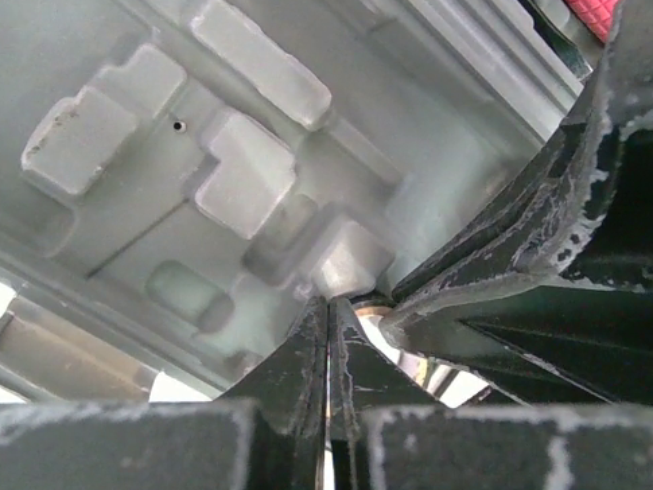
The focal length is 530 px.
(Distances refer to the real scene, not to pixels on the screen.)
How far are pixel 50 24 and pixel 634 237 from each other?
0.448 feet

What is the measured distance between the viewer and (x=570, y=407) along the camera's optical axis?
3.4cm

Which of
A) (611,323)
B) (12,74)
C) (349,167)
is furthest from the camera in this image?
(349,167)

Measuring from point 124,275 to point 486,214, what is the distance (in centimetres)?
9.7

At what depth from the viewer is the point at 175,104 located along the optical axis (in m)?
0.135

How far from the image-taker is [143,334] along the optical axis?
134mm

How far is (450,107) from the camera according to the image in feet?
0.537

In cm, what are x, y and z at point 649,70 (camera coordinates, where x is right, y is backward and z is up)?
(3.3, -5.3, 1.8)

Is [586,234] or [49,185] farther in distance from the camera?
[49,185]

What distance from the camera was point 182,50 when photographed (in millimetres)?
133

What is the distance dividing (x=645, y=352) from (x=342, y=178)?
90 millimetres

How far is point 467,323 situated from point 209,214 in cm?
7.5

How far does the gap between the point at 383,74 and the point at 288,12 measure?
0.033 metres

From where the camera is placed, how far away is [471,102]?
163 mm

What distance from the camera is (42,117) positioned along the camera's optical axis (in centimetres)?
13.3

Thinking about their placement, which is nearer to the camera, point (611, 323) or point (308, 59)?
point (611, 323)

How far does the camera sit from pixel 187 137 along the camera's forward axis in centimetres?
13.6

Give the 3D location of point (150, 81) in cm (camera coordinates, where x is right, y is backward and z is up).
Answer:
(-4.5, -13.3, 4.1)

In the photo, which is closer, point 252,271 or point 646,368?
point 646,368

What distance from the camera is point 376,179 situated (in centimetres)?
16.1

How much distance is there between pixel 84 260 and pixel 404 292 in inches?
3.58

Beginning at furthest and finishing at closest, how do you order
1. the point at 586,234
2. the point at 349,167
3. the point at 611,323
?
the point at 349,167 > the point at 611,323 > the point at 586,234

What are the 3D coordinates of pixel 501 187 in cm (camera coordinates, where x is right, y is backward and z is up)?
(5.8, -17.3, 1.9)
